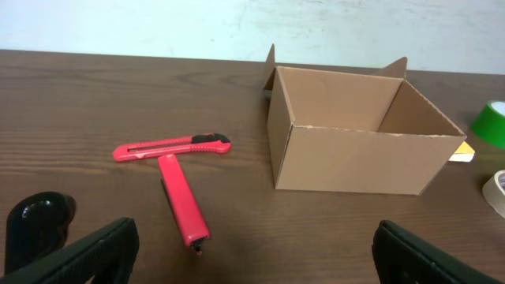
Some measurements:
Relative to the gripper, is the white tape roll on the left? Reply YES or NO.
NO
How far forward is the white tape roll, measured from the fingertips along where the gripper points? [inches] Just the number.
7.6
